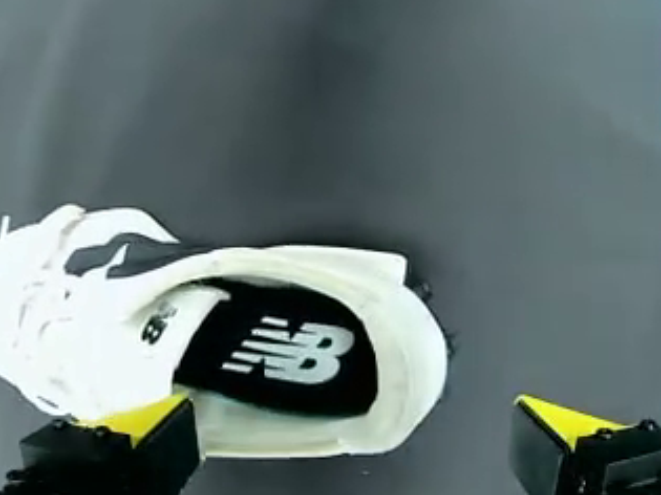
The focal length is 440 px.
Query: For this image, determine the depth of pixel (45, 76). I need it in inches. Round it. Number only.
Result: 10
Query: Now determine: pixel (236, 361) or pixel (655, 479), which is farther from the camera?
Result: pixel (236, 361)
Query: Give me the depth of pixel (53, 202). I need it in inches. Round it. Number only.
Result: 10
Query: Give the depth of pixel (303, 370) relative to the camera. I need it in inches. Round it. Number only.
Result: 8
Query: Give an estimate of the distance between pixel (61, 454) and pixel (45, 76). I need it in inches. Round it. Number only.
Result: 12
Query: distance pixel (303, 370) and pixel (53, 202)
I need it in inches. Round it. Number only.
Result: 8
Query: Pixel (500, 366): less than 4 inches from camera?
Result: No.
